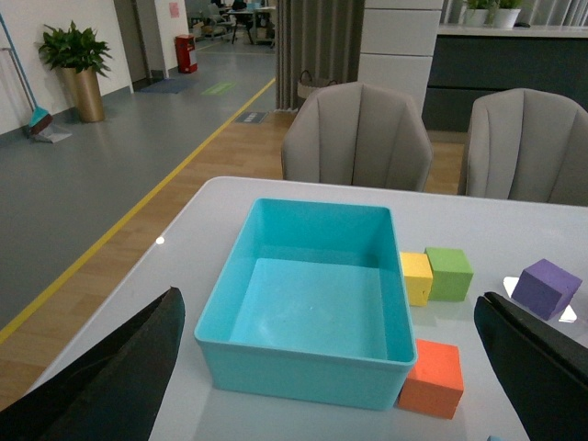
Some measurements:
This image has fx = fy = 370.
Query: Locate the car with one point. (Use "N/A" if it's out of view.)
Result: N/A
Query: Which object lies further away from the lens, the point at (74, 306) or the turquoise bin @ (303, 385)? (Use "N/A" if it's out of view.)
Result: the point at (74, 306)
